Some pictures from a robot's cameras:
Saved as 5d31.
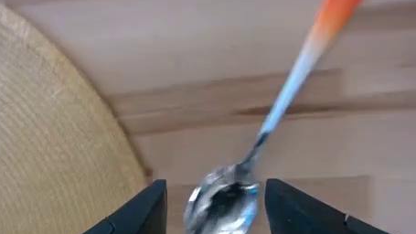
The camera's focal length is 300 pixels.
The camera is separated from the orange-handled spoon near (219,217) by 18 centimetres.
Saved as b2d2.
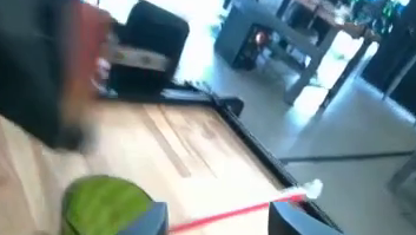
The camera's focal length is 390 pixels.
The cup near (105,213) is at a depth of 37 centimetres.
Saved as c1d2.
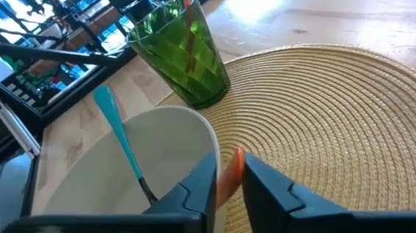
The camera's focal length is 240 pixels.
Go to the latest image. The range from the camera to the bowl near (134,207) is 24 centimetres.
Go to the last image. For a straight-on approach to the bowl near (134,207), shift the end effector 9 centimetres to the left and 11 centimetres down.
